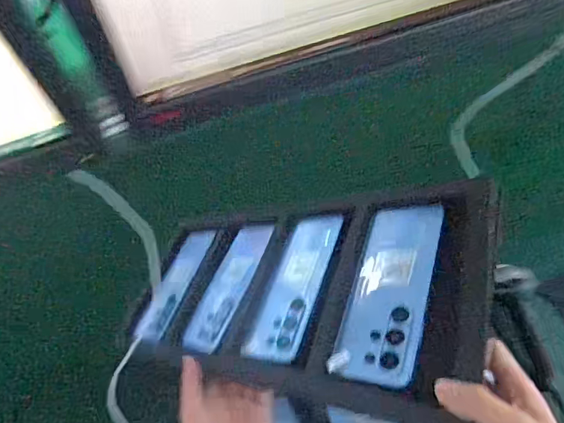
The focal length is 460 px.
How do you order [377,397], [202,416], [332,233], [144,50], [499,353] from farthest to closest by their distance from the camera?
[377,397], [332,233], [202,416], [499,353], [144,50]

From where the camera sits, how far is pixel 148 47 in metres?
0.247

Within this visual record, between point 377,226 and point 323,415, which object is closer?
point 377,226

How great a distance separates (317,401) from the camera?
0.555 m

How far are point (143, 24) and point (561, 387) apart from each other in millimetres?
619

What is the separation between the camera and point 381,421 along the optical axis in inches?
21.43

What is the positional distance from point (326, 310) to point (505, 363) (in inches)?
9.48

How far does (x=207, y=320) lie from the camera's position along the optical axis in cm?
54.4

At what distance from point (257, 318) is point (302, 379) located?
118 mm

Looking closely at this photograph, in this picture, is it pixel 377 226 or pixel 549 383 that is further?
pixel 549 383

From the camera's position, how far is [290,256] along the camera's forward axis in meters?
0.527

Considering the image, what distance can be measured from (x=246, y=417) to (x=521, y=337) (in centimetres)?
37.2

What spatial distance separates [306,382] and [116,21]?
46.2 centimetres

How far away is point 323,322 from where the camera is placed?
568mm

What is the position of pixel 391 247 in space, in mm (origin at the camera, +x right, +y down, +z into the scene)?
(104, 34, 441)

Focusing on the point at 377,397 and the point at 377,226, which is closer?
the point at 377,226

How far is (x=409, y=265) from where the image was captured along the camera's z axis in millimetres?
415

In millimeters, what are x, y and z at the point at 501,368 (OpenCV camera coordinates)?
(172, 123, 363)

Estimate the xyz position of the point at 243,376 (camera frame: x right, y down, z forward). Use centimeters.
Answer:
(-4.6, 19.8, 55.5)

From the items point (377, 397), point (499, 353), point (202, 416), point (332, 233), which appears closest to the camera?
point (499, 353)

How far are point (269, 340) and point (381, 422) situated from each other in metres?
0.192

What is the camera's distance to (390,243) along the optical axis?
44.4cm

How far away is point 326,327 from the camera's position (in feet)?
1.878
